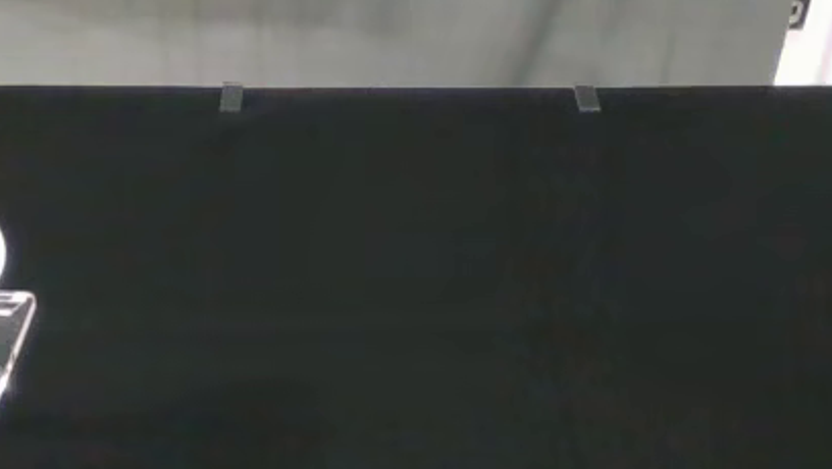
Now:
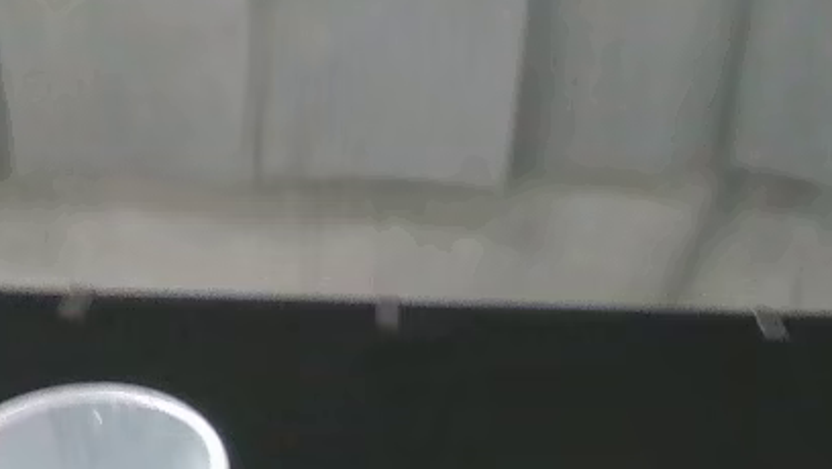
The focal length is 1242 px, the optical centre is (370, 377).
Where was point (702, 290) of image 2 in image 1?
[550, 61]
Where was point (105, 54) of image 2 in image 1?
out of view
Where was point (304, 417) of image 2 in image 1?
[147, 201]
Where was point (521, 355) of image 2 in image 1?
[352, 135]
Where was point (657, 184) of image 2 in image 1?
out of view
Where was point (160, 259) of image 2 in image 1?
[20, 48]
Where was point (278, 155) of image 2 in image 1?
out of view
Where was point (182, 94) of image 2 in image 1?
out of view
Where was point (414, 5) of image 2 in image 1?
out of view
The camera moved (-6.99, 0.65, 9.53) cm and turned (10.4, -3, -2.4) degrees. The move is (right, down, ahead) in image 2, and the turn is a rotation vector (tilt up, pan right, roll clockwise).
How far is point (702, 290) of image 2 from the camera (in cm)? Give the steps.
In image 1: (550, 61)
Lens distortion: small
With the camera's turn undone = (550, 61) rotated by (-10.4, 3, 2.4) degrees = (619, 300)
Shift in x = 619 - 702 = -83 px
Pixels from centre = 619 - 370 = 249 px
Depth = (focal length × move right - pixels from centre × move ahead) / shift = (1242 × (-6.99) - 249 × 9.53) / (-83) = (-8681.58 - 2372.97) / (-83) = -11054.55 / (-83) = 133.2 cm
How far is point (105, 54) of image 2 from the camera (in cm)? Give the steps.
In image 1: out of view, so can't triangulate
Estimated depth ≈ 111.6 cm
